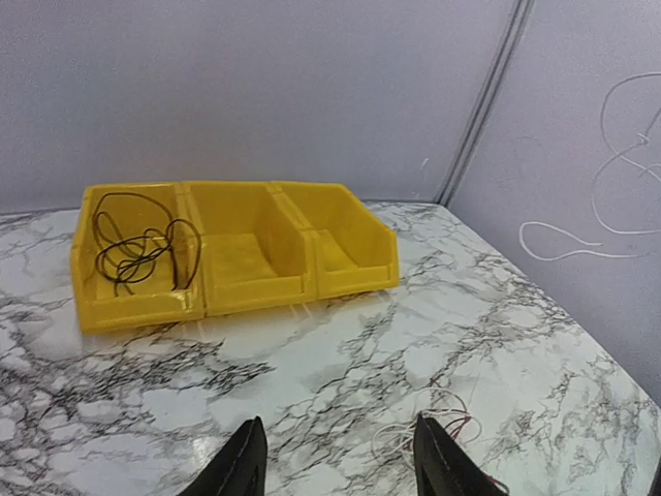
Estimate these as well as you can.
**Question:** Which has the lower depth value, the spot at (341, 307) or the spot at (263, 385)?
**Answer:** The spot at (263, 385), it seems.

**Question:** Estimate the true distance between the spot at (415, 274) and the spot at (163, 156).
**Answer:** ~42.6 cm

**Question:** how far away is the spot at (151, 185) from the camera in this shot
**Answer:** 37.0 cm from the camera.

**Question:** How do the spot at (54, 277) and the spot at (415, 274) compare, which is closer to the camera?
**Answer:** It's the spot at (54, 277).

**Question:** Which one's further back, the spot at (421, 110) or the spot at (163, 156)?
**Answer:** The spot at (421, 110) is the farther one.

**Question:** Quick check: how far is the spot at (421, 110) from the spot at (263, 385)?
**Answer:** Looks like 60.6 cm.

